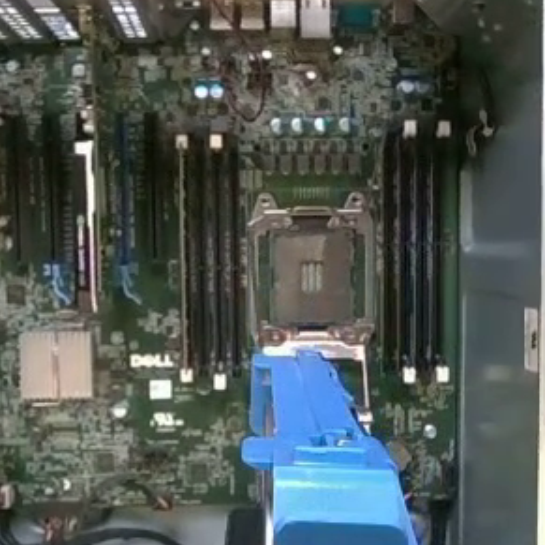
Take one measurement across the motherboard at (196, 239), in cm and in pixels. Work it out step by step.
Physical span ≈ 29.7 cm
Edges: (189, 28), (206, 503)
Span in pixels = √((206 - 189)² + (503 - 28)²) = 475 px
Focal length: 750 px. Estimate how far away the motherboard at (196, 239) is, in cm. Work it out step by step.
Depth = focal length × physical span / span in pixels = 750 × 29.7 / 475 = 46.9 cm
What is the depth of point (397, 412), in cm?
47.5
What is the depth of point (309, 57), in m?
0.453
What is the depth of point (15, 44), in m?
0.450
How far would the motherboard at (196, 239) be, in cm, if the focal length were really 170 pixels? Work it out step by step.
Depth = focal length × physical span / span in pixels = 170 × 29.7 / 475 = 10.6 cm
